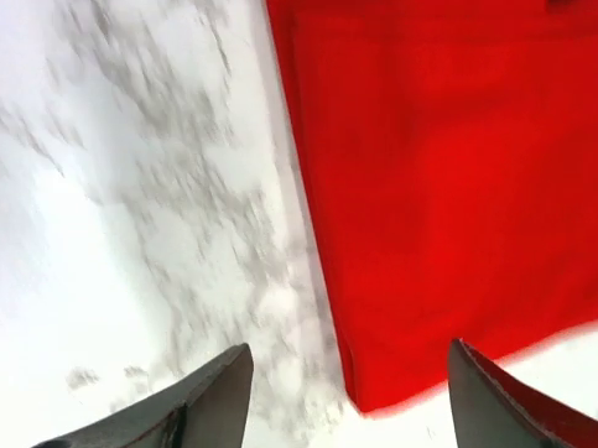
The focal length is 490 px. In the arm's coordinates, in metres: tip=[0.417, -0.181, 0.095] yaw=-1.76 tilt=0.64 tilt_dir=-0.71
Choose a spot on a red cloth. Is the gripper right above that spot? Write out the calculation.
Red cloth: at (511, 159)
Going straight down, the gripper lands at: (285, 278)
Gap right in the image ≈ 0.107 m
Gap up in the image ≈ 0.052 m
Image right, in the arm's axes = (cos(yaw), sin(yaw)) = (cos(-1.76), sin(-1.76)) = (-0.188, -0.982)
Image up, in the arm's axes = (-sin(yaw), cos(yaw)) = (0.982, -0.188)
Move = gap right · image right + gap up · image up = 0.107 · (-0.188, -0.982) + 0.052 · (0.982, -0.188) = (0.031, -0.115) m
Goal = tip + move = (0.417, -0.181) + (0.031, -0.115) = (0.448, -0.296) m
Distance to move = √(0.031² + (-0.115)²) = 0.119 m
Lined up (within 0.02 m)? 0.119 ≥ 0.02, so no
